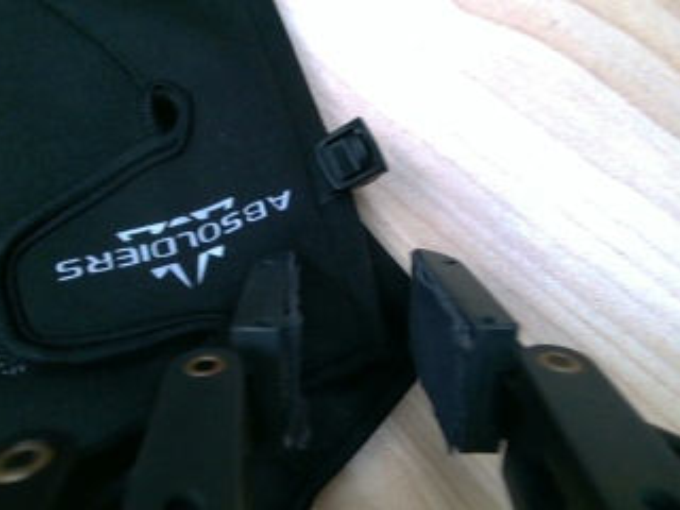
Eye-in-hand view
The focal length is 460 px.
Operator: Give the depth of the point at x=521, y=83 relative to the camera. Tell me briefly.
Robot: The depth is 12.2cm.
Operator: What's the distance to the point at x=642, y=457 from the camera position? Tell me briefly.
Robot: I'd say 5.2cm.
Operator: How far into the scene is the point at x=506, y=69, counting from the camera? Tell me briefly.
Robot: 12.3cm, roughly.
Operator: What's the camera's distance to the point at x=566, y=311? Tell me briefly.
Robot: It's roughly 11.5cm from the lens.
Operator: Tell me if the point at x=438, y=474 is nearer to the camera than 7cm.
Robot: No.
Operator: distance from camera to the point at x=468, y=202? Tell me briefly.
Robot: It's roughly 11.9cm from the lens.
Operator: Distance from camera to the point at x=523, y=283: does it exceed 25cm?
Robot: No.
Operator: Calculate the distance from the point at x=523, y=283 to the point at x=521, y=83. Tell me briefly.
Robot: Roughly 5.2cm in a straight line.
